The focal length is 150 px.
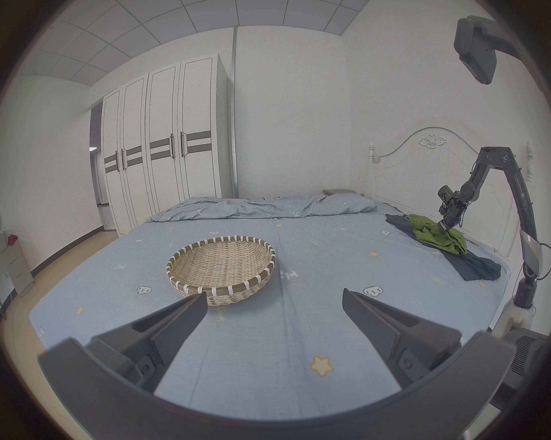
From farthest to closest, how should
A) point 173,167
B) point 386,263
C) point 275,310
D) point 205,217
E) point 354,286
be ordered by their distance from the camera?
point 173,167 → point 205,217 → point 386,263 → point 354,286 → point 275,310

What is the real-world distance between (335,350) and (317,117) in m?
2.159

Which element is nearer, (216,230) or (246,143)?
(216,230)

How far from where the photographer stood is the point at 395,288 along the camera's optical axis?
305 mm

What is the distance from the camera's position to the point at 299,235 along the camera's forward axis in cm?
64.6

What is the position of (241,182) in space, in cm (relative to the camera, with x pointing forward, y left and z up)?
(184.1, 43.4, 48.9)

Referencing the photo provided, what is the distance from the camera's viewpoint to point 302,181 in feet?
6.211

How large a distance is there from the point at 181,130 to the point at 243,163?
82.3 cm

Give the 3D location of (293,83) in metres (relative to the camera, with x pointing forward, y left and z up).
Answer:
(1.461, -0.225, 1.737)

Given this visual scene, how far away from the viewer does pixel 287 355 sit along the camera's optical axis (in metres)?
0.194

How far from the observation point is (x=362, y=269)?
0.401 meters

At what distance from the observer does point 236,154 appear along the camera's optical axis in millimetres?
1722

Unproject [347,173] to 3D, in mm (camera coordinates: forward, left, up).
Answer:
(1906, -1009, 656)

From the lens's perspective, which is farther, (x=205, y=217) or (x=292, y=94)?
(x=292, y=94)

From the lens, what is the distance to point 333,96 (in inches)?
60.59

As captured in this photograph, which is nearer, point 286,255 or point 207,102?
point 286,255

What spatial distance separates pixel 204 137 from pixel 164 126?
18.30 inches

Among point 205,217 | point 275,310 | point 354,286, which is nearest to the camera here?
point 275,310

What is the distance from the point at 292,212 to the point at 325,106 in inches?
66.29

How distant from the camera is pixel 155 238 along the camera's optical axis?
2.053ft

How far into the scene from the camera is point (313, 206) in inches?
36.93

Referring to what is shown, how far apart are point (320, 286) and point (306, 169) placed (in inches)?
68.22

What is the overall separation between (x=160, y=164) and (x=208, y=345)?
161.8cm
